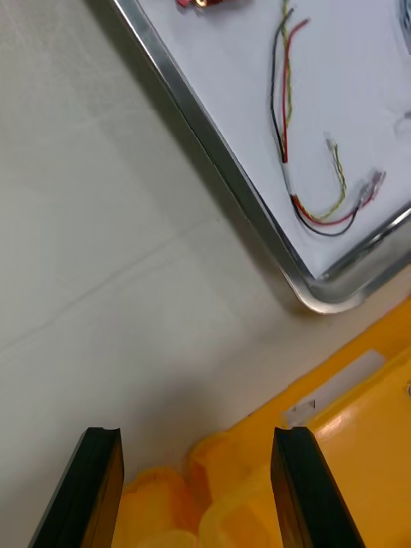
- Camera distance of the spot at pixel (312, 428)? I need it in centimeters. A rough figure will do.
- Somewhere near 24 cm.
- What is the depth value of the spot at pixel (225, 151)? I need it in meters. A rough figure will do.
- 0.23 m from the camera.
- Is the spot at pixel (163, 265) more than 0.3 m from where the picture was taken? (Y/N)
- N.
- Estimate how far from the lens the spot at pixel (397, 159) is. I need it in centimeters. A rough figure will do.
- I'd estimate 27 cm.
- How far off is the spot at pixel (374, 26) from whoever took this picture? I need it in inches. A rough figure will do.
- Maybe 9 in.
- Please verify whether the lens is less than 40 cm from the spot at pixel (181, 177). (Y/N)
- Y.
